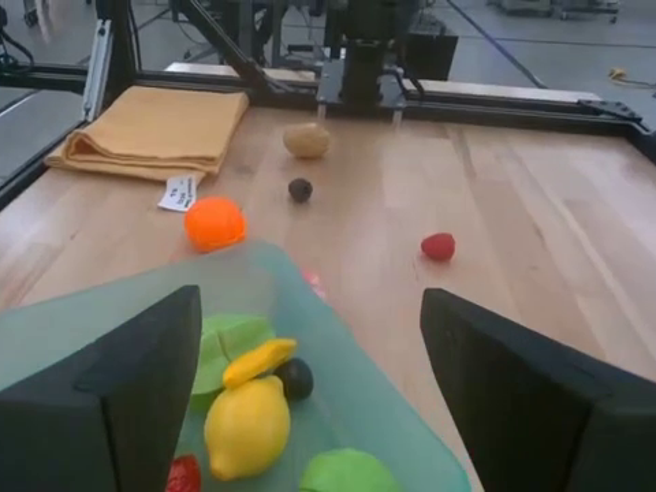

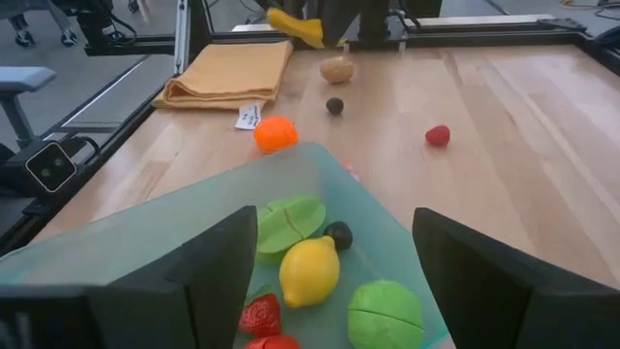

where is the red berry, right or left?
right

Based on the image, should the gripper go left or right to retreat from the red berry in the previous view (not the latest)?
right

